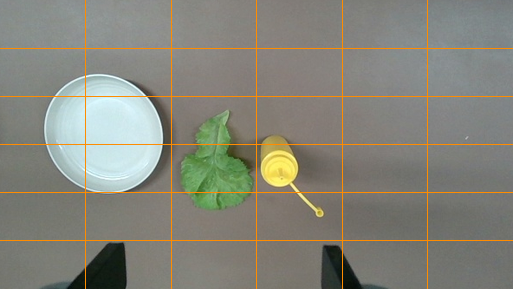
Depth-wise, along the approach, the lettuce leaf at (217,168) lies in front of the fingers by 39.1 centimeters.
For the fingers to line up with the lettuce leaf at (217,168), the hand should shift 3.7 centimeters to the left.
